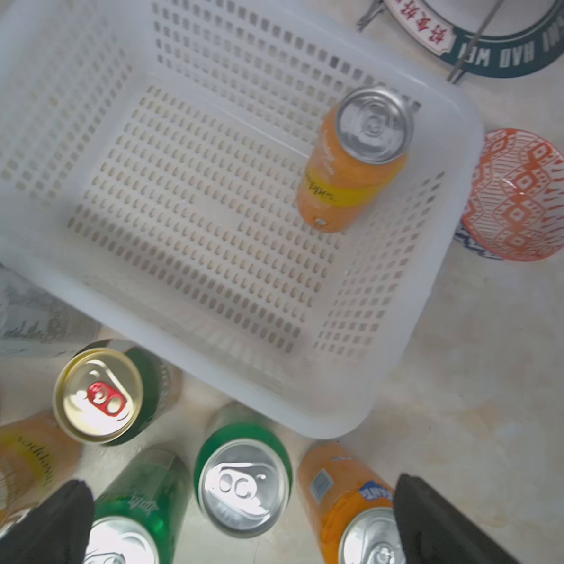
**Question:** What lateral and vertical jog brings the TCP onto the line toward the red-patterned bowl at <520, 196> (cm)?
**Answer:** 27.4 right / 3.1 up

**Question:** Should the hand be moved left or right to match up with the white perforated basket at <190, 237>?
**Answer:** left

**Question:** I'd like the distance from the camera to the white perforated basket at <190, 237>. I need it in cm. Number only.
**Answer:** 32.1

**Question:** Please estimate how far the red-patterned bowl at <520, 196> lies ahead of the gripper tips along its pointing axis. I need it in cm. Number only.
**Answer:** 26.9

